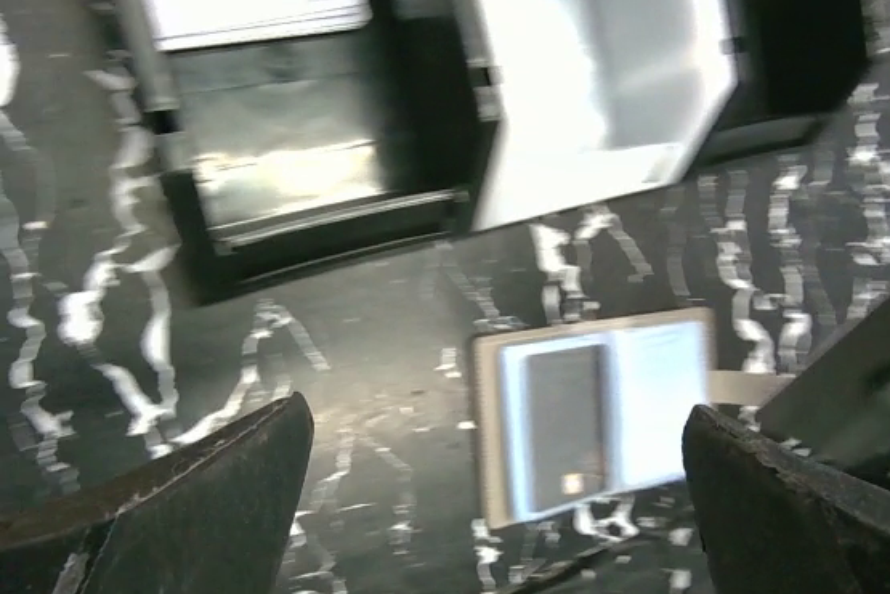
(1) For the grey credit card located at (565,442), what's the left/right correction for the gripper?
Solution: right by 3.5 centimetres
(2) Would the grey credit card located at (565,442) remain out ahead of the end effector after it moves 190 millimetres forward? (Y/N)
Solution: N
